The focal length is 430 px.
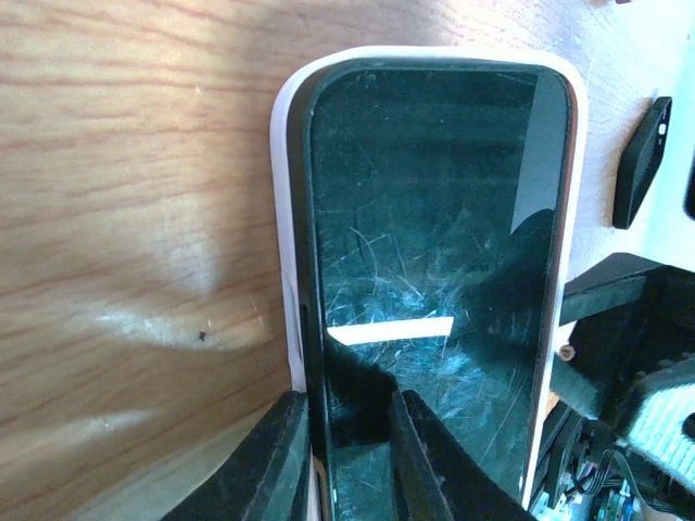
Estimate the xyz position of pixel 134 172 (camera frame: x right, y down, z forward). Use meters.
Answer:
(-0.033, -0.014, 0.066)

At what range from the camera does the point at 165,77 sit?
0.218 ft

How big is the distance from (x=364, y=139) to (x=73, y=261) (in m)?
0.051

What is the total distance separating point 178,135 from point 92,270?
0.025 meters

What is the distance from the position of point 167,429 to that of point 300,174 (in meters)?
0.053

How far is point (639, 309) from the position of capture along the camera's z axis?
15.6 centimetres

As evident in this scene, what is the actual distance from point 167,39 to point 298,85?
2.3cm

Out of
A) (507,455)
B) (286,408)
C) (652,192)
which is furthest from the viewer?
(652,192)

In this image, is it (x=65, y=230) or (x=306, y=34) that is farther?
(x=306, y=34)

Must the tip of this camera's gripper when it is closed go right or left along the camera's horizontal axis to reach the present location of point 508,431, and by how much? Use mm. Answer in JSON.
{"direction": "right", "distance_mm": 44}

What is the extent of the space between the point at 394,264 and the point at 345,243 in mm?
12

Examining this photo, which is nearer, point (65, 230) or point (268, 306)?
point (65, 230)

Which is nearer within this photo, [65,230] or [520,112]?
[65,230]

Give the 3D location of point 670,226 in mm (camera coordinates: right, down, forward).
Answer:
(459, -50, 591)

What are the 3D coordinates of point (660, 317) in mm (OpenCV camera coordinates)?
(121, 21, 161)

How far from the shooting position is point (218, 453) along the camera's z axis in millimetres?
89

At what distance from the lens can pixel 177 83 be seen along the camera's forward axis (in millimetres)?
68

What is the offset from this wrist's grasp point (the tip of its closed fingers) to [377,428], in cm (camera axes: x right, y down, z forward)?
(0.6, 0.3, 0.0)

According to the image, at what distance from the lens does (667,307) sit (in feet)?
0.519

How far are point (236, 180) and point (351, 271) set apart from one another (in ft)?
0.092

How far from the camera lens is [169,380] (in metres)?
0.077

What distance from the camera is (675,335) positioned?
158 mm

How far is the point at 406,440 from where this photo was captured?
0.070 m

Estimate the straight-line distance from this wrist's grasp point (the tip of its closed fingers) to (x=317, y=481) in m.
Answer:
0.018

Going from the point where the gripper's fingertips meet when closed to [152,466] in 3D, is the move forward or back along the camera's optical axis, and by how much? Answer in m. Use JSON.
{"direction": "back", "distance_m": 0.017}

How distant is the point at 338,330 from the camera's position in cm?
8.6

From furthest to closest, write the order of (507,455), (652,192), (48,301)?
(652,192) > (507,455) > (48,301)
